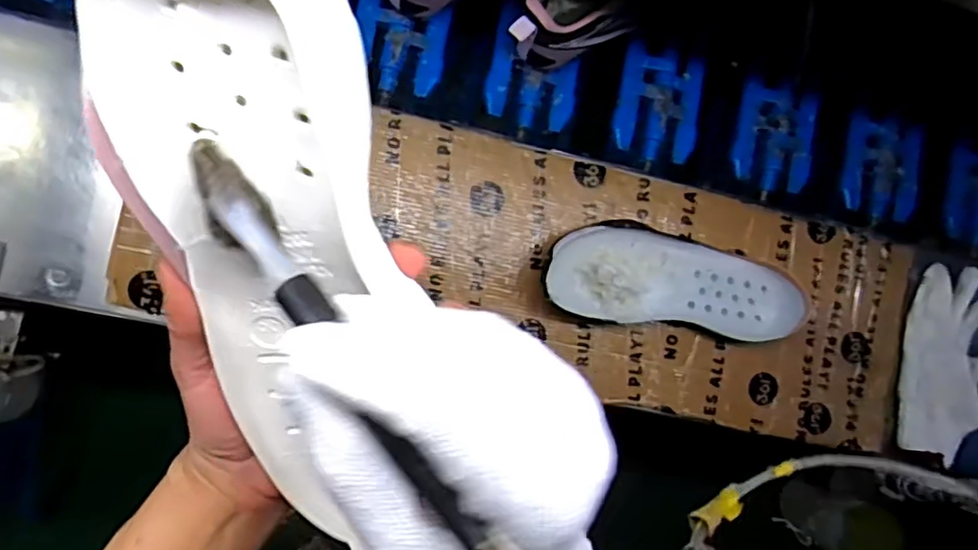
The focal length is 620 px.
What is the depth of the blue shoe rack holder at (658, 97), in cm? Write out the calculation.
Edge pixels: (672, 51), (647, 169)
Physical size ~ 12.6 cm
Size in the image = sqrt((672 - 647)**2 + (169 - 51)**2) = 121 px
Distance = focal length * physical size / size in the image = 620 * 12.6 / 121 = 64.6 cm
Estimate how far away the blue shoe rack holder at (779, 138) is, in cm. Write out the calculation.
Edge pixels: (761, 82), (761, 199)
Physical size ~ 12.6 cm
Size in the image = 199 - 82 = 117 px
Distance = focal length * physical size / size in the image = 620 * 12.6 / 117 = 66.8 cm
